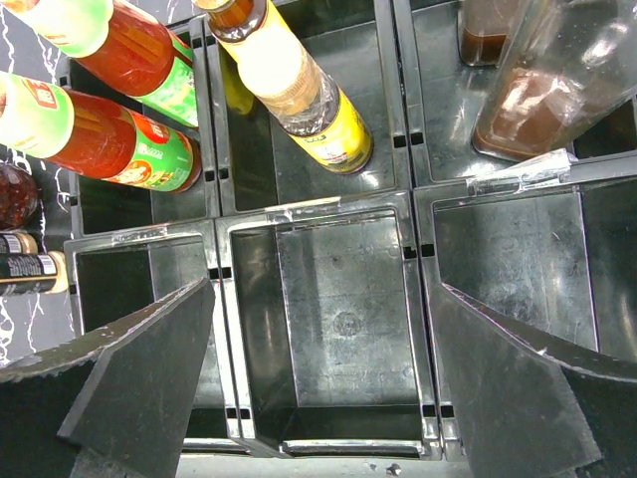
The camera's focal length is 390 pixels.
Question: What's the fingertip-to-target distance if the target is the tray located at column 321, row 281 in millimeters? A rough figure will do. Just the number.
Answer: 158

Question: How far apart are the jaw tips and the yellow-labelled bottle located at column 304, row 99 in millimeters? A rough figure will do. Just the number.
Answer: 87

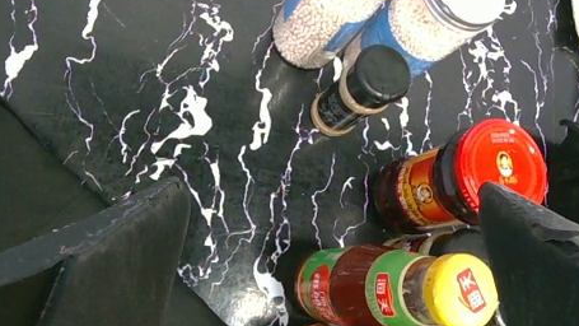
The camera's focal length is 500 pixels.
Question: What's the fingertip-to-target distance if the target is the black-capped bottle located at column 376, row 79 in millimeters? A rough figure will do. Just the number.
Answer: 186

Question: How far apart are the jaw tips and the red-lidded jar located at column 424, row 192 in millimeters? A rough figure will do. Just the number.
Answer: 205

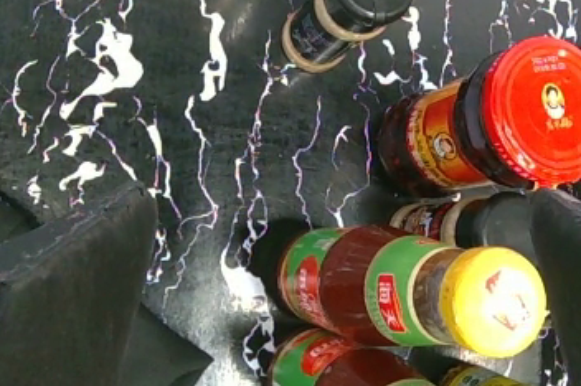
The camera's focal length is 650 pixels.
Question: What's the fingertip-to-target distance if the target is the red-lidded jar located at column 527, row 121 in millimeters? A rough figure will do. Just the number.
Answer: 149

